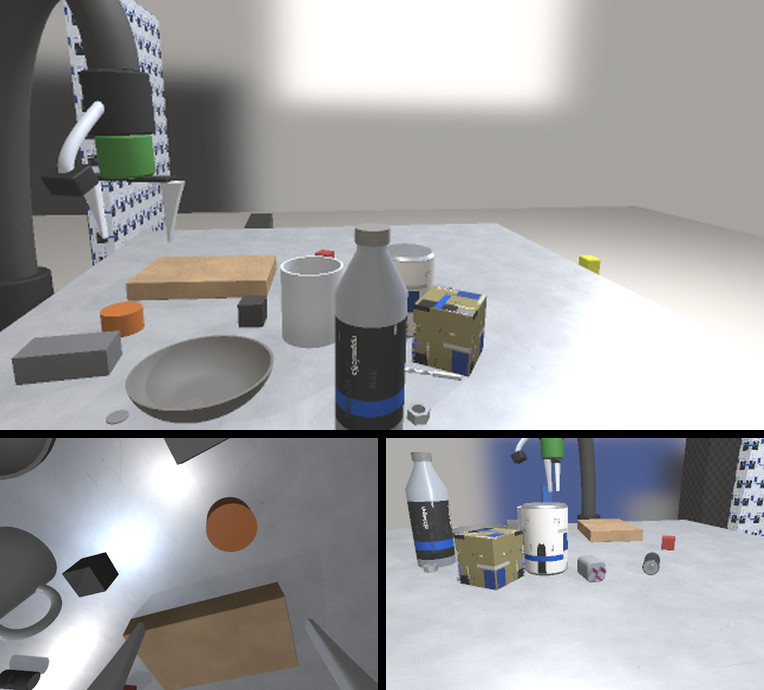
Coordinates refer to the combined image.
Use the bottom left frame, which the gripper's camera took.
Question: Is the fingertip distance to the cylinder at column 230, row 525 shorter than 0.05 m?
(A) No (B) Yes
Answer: (A)

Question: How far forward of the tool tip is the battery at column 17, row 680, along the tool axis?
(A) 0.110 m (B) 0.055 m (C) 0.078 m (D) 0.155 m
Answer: (A)

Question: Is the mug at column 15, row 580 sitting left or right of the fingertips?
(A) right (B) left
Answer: (B)

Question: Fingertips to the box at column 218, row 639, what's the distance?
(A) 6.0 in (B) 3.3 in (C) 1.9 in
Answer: (A)

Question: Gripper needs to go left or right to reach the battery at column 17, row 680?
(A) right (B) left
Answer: (B)

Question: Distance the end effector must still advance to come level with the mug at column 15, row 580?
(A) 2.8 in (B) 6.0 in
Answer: (A)

